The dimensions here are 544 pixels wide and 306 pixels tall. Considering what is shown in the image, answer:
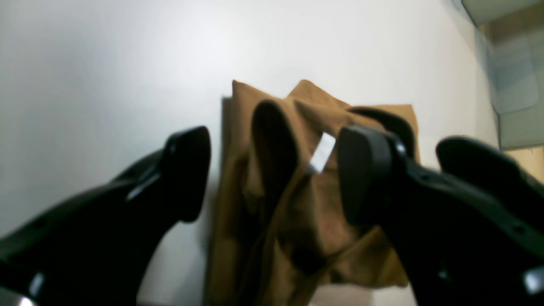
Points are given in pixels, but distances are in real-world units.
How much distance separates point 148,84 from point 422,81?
41.8 cm

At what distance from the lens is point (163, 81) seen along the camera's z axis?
17.4 centimetres

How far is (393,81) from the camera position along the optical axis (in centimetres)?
34.4

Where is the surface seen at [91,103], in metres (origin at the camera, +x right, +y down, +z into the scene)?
(-0.120, -0.034, 0.148)

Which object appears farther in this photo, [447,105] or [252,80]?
[447,105]

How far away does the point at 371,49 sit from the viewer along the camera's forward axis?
0.328 meters

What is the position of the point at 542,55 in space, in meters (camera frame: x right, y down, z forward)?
(0.656, -0.248, 0.553)

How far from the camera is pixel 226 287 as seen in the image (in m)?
0.150

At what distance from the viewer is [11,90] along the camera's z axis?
0.422ft

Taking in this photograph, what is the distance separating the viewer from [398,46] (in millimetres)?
374

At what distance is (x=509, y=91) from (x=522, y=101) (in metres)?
0.046

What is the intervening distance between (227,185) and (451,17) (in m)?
0.691

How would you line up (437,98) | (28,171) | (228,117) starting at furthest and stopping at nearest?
(437,98), (228,117), (28,171)

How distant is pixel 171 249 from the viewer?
160 millimetres

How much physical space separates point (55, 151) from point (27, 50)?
0.063m

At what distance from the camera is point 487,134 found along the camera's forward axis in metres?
0.519

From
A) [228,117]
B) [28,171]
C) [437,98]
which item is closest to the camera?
[28,171]

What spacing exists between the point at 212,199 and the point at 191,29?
0.142 meters

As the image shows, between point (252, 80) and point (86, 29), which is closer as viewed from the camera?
point (86, 29)

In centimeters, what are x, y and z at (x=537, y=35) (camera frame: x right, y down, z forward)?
(67.0, -30.7, 57.3)

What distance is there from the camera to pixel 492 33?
669 millimetres

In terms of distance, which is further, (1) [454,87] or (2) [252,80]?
(1) [454,87]

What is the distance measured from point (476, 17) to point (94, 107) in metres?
0.882
